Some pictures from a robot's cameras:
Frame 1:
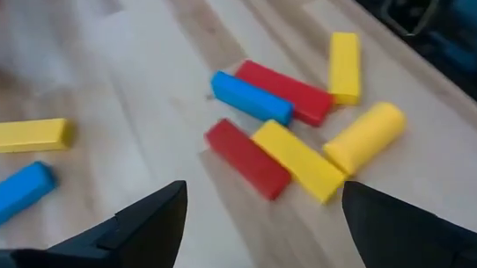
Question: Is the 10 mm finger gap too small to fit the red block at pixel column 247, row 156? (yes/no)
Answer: Yes

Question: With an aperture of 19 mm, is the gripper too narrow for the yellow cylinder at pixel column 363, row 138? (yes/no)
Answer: Yes

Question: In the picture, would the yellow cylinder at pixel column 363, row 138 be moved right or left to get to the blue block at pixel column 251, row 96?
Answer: left

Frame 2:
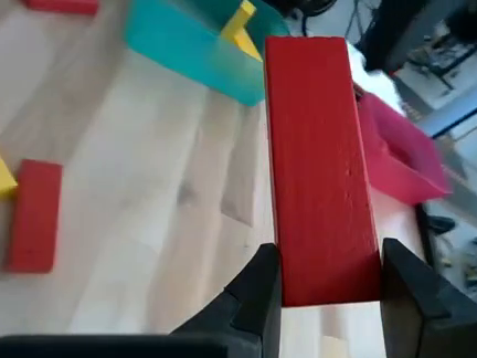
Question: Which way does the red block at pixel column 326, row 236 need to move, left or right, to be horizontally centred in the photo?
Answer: left

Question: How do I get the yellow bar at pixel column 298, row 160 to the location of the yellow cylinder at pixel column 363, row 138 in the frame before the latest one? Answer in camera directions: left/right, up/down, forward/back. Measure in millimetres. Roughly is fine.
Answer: right 45, up 16 and back 10

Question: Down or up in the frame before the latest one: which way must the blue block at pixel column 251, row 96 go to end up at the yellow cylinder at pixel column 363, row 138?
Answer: down

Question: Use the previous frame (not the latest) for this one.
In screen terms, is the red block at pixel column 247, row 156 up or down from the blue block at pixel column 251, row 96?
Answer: down

